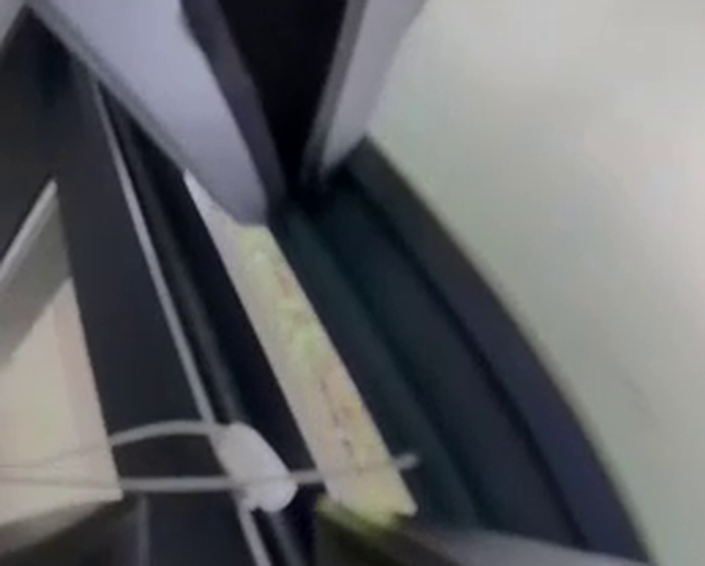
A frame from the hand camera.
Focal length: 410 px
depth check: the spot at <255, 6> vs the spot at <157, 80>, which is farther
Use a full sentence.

Seen from the camera, of the spot at <255, 6> and the spot at <157, 80> the further one is the spot at <255, 6>.

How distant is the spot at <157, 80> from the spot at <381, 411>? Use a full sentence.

The actual distance between the spot at <381, 411> and the spot at <157, 80> is close to 112 mm.

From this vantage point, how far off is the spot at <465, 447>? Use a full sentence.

The spot at <465, 447> has a depth from the camera of 122 mm.

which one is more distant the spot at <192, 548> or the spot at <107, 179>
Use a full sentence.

Out of the spot at <192, 548> and the spot at <107, 179>, the one further from the camera is the spot at <107, 179>.

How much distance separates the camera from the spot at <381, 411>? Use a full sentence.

The spot at <381, 411> has a depth from the camera of 126 mm.

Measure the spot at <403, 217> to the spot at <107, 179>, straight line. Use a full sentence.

The spot at <107, 179> lies at a distance from the spot at <403, 217> of about 149 mm.

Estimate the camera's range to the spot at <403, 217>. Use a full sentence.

The spot at <403, 217> lies at roughly 137 mm from the camera.

